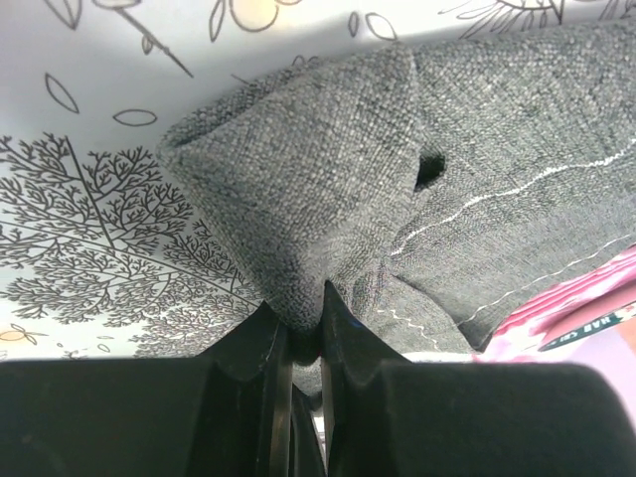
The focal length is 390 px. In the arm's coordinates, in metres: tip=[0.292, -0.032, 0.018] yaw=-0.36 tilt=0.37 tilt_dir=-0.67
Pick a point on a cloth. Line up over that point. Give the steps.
Cloth: at (453, 176)
Spot straight below the gripper: (302, 278)
Error right in the image ≈ 0.049 m
Error up in the image ≈ 0.044 m
Image right, in the arm's axes = (cos(yaw), sin(yaw)) = (cos(-0.36), sin(-0.36)) = (0.936, -0.352)
Image up, in the arm's axes = (-sin(yaw), cos(yaw)) = (0.352, 0.936)
Move = error right * image right + error up * image up = 0.049 * (0.936, -0.352) + 0.044 * (0.352, 0.936) = (0.061, 0.024) m
New position = tip + move = (0.292, -0.032) + (0.061, 0.024) = (0.353, -0.008) m
Length of the move = sqrt(0.061^2 + 0.024^2) = 0.066 m
Lined up already (within 0.02 m)? 0.066 >= 0.02, so no
